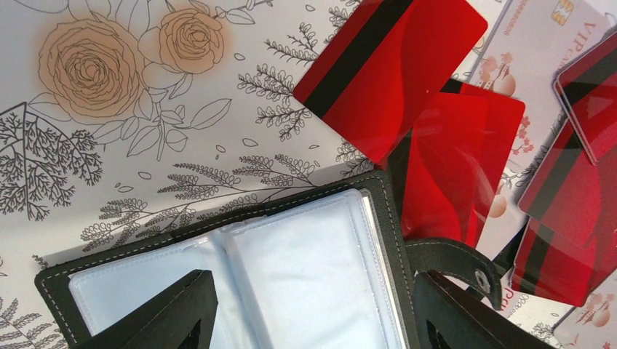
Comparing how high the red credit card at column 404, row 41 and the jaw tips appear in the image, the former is higher.
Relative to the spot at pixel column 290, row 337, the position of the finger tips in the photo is higher.
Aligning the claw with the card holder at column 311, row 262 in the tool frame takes 2 mm to the left and 25 mm down.
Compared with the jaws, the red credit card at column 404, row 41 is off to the right.
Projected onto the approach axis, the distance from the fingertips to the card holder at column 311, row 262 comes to 40 mm.
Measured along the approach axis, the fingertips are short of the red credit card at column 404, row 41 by 85 mm.
